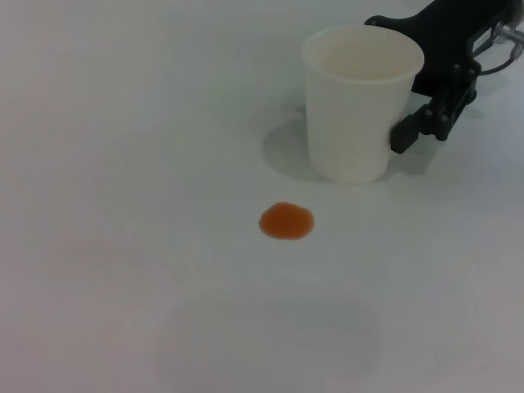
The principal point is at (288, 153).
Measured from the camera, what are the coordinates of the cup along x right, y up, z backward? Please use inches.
(1.6, 1.2, -13.8)
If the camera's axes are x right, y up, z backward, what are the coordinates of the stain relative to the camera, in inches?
(0.0, -1.6, -14.1)
